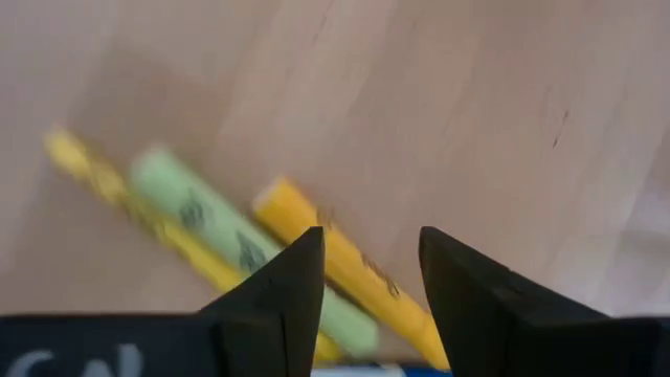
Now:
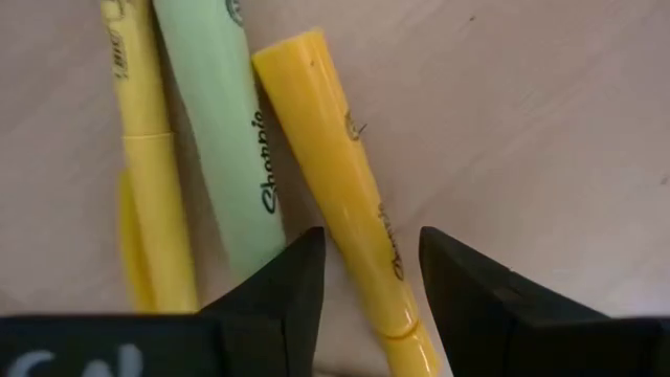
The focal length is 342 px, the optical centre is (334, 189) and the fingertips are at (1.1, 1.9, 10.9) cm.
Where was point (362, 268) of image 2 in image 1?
[365, 297]
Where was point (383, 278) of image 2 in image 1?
[384, 299]
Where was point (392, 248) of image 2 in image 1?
[382, 281]
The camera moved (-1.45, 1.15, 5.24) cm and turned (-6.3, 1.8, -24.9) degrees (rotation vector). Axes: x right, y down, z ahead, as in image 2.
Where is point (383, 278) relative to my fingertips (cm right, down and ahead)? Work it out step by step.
Same point in image 1: (384, 299)
Lens distortion: small
Corrected for the turn = (384, 299) rotated by (6.3, -1.8, 24.9) degrees = (331, 268)
Shift in x = 331 - 383 = -52 px
Pixels from centre = 331 - 334 = -3 px
Depth = (focal length * move right - pixels from centre * move ahead) / shift = (342 * (-1.45) - (-3) * 5.24) / (-52) = (-495.9 - (-15.72)) / (-52) = -480.18 / (-52) = 9.2 cm
Right of the camera = (x - centre x) * depth / focal length = (383 - 334) * 9.2 / 342 = 1.3 cm
Down from the camera = (y - centre y) * depth / focal length = (278 - 189) * 9.2 / 342 = 2.4 cm
Offset = (right, down, depth) - fingertips = (1.3, 2.4, 9.2) - (1.1, 1.9, 10.9) = (0.2, 0.5, -1.7) cm
Between the fingers? yes
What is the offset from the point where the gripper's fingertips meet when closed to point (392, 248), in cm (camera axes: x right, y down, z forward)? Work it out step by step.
Same point in image 1: (382, 281)
Lens distortion: small
Corrected for the turn = (382, 281) rotated by (6.3, -1.8, 24.9) degrees = (336, 252)
Shift in x = 336 - 392 = -56 px
Pixels from centre = 336 - 334 = 2 px
Depth = (focal length * move right - pixels from centre * move ahead) / shift = (342 * (-1.45) - 2 * 5.24) / (-56) = (-495.9 - 10.48) / (-56) = -506.38 / (-56) = 9.0 cm
Right of the camera = (x - centre x) * depth / focal length = (392 - 334) * 9.0 / 342 = 1.5 cm
Down from the camera = (y - centre y) * depth / focal length = (248 - 189) * 9.0 / 342 = 1.6 cm
Offset = (right, down, depth) - fingertips = (1.5, 1.6, 9.0) - (1.1, 1.9, 10.9) = (0.4, -0.3, -1.9) cm
Between the fingers? yes
